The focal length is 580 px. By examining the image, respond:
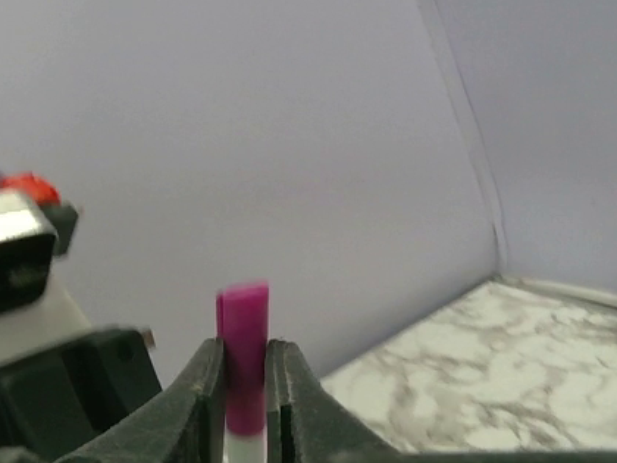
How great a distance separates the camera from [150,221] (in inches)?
27.30

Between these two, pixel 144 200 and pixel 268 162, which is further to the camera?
pixel 268 162

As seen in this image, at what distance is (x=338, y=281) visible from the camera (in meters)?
0.821

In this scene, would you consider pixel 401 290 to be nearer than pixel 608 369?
No

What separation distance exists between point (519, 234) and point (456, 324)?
174 millimetres

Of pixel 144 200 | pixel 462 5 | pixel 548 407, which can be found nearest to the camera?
pixel 548 407

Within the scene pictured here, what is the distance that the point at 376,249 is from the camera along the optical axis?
0.841 m

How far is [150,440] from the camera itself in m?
0.080

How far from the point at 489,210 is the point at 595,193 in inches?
7.79

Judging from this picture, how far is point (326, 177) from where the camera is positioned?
791 millimetres

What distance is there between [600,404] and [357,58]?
0.509 m

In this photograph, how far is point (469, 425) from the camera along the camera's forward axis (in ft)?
2.013

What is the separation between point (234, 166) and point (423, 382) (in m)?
0.358

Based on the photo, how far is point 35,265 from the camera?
0.648 feet

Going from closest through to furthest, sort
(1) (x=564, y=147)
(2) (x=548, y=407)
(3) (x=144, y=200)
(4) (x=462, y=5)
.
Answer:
(2) (x=548, y=407)
(3) (x=144, y=200)
(1) (x=564, y=147)
(4) (x=462, y=5)

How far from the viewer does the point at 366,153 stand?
0.814 m

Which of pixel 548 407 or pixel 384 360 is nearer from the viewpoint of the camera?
pixel 548 407

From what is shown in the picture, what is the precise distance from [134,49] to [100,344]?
531 mm

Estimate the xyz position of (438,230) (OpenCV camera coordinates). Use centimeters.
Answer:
(19.4, -0.1, 88.5)

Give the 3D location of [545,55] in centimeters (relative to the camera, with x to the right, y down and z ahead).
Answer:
(27.8, -20.5, 71.0)

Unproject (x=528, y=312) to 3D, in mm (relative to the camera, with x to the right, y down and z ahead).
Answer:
(294, 110, 786)

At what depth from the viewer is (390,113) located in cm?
82.3

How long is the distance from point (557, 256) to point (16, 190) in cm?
77.5
